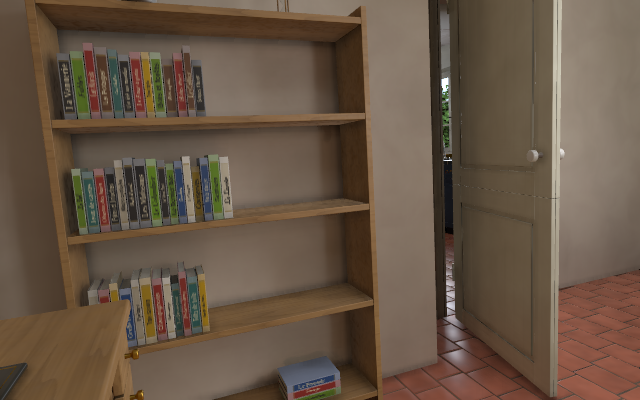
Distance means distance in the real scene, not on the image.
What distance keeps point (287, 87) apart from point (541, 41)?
101.2 cm

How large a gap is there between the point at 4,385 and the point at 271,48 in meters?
1.348

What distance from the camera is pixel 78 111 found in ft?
3.869

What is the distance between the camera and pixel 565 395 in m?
1.704

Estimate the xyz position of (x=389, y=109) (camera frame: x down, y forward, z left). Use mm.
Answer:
(-405, 1794, -311)

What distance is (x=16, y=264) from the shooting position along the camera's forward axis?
1.342m

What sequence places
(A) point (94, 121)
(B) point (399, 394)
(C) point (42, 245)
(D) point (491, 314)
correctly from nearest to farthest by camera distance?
(A) point (94, 121), (C) point (42, 245), (B) point (399, 394), (D) point (491, 314)

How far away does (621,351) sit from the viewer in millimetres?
2024

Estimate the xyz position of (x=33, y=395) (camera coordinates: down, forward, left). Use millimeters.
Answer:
(282, 579, 413)

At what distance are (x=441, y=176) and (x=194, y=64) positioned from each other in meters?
1.651

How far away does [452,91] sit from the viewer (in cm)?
231.7

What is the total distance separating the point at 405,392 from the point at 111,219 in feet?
4.630

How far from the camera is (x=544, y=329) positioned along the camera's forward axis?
1.676 meters

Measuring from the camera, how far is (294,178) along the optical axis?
166.4 cm

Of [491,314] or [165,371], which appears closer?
[165,371]

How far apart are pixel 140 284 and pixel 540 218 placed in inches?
60.48

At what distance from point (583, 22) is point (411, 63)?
1.806 meters

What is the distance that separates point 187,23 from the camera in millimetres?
1338

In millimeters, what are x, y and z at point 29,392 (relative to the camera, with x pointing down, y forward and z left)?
(282, 587, 425)

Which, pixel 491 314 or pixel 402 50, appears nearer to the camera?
pixel 402 50

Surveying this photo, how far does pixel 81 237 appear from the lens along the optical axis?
1192 millimetres

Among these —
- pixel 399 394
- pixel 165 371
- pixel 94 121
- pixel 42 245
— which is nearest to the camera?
pixel 94 121

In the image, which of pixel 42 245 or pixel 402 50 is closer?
pixel 42 245
